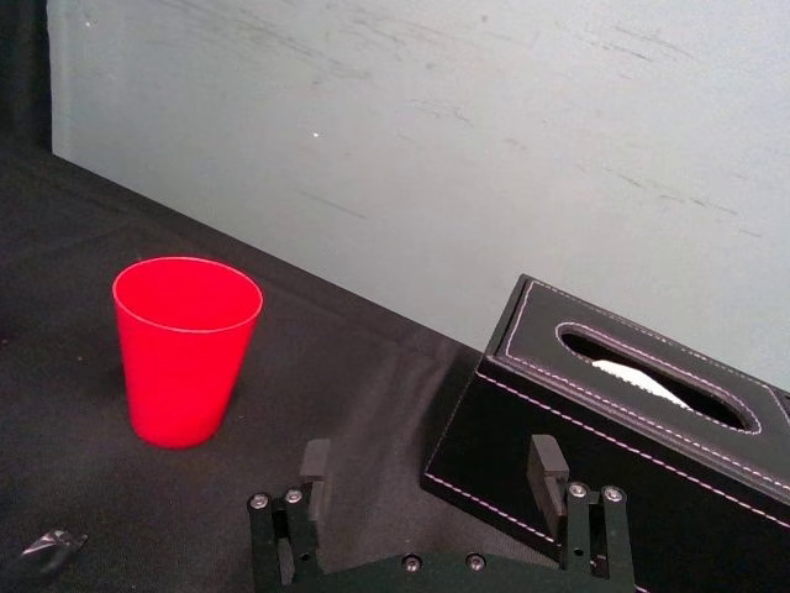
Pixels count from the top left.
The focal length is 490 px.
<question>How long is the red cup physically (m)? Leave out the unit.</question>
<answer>0.093</answer>
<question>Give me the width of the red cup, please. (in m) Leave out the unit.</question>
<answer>0.055</answer>
